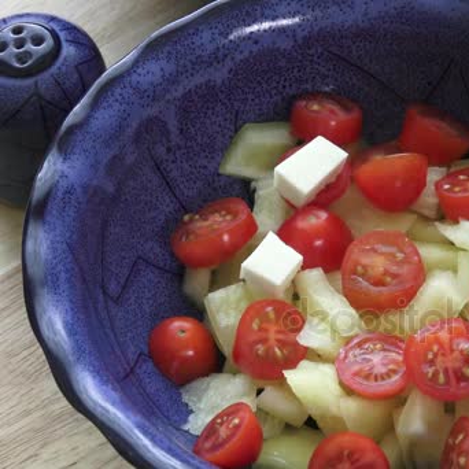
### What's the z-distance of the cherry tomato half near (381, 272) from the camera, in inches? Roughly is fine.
16 inches.

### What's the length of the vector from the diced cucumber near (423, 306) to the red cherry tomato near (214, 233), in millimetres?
66 millimetres.

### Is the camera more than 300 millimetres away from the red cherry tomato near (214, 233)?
Yes.

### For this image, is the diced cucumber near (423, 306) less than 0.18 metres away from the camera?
No.

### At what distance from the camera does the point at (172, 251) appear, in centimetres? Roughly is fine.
44 centimetres.

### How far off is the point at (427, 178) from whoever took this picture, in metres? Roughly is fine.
0.45 metres.

